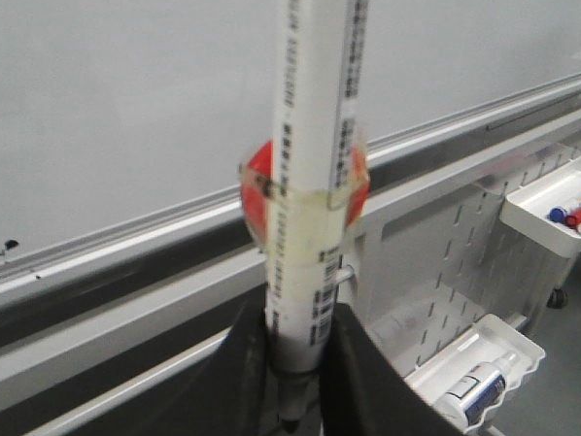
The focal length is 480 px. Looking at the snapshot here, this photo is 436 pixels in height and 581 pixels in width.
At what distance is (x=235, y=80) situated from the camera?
22.4 cm

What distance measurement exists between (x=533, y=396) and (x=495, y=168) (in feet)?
3.12

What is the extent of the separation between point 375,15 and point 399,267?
0.758 feet

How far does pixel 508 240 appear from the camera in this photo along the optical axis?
0.58 meters

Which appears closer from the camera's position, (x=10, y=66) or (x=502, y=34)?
(x=10, y=66)

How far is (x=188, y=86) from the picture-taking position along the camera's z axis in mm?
210

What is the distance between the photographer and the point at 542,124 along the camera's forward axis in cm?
49.1

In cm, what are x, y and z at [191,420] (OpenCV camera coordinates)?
(-1.4, 2.8, 6.9)

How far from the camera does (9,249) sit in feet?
0.64

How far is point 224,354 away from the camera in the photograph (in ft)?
0.29

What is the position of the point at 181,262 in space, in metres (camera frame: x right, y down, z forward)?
(-0.059, 0.024, 0.263)

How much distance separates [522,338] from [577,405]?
2.286 ft

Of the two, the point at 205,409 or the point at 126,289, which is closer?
the point at 205,409

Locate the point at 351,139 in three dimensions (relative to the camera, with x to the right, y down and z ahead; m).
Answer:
(0.011, -0.015, 0.089)

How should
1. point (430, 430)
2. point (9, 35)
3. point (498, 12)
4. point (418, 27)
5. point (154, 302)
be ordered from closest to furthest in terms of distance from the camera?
point (430, 430) → point (9, 35) → point (154, 302) → point (418, 27) → point (498, 12)

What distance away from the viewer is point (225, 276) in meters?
0.28

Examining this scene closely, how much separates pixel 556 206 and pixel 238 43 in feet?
1.46

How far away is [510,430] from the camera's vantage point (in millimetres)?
1088

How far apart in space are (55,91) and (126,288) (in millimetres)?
110

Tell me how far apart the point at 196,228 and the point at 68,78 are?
0.308 feet

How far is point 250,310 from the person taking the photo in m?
0.11

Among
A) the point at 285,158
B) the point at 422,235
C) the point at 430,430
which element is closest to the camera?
the point at 430,430

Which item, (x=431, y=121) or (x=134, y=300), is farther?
(x=431, y=121)
